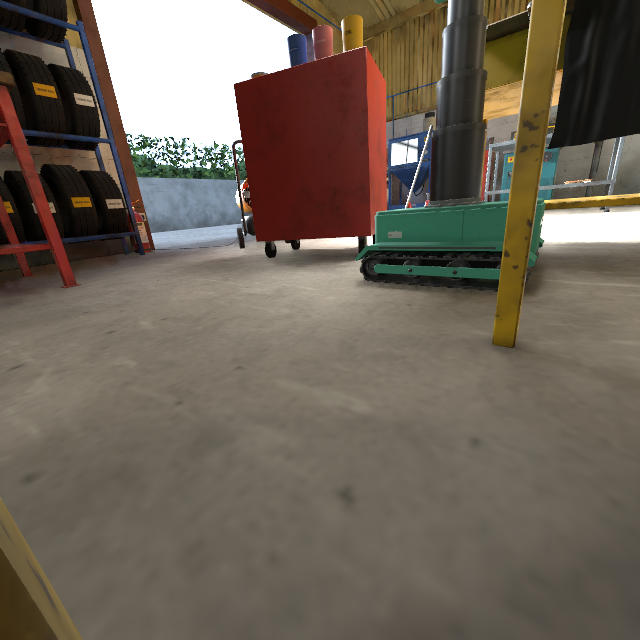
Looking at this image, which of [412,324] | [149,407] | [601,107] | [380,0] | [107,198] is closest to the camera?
[149,407]

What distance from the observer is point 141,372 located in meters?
0.57

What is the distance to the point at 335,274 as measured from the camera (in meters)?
1.29

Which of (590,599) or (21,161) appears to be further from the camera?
(21,161)

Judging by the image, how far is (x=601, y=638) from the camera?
18.6 centimetres

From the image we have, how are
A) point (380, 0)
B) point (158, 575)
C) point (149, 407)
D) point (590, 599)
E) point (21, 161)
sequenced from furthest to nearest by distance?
point (380, 0) > point (21, 161) > point (149, 407) > point (158, 575) > point (590, 599)

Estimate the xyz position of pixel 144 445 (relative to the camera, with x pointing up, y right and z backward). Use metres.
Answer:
(-0.157, -0.220, -0.383)

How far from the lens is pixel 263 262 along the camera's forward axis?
1.80 metres

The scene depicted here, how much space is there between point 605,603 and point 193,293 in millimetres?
1216

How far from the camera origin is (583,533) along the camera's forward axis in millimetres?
244

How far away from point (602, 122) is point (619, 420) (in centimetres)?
108.7

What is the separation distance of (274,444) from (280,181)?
5.373 feet

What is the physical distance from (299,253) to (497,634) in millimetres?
1988

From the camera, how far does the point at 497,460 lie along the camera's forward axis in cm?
31.8

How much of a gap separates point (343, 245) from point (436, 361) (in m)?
1.88

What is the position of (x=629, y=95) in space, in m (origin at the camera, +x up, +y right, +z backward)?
(0.667, 0.919, -0.908)

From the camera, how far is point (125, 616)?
216mm

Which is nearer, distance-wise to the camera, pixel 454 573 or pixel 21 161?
pixel 454 573

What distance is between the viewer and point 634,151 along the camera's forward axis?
425.8cm

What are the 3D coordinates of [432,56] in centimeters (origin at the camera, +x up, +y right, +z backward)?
(464.3, 198.2, -538.4)

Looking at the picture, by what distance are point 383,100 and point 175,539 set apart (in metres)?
2.11

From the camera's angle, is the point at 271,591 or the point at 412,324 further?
the point at 412,324

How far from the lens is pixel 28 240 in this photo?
241.5 cm
